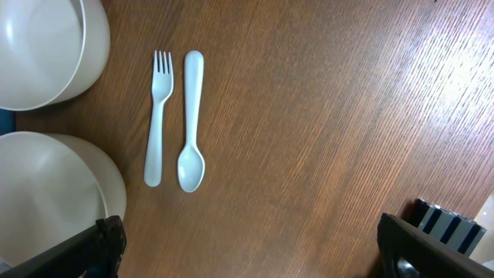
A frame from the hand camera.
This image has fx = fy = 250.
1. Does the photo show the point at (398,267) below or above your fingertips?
Below.
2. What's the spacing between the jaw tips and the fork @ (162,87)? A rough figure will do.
24cm.
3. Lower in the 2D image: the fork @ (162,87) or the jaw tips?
The jaw tips.
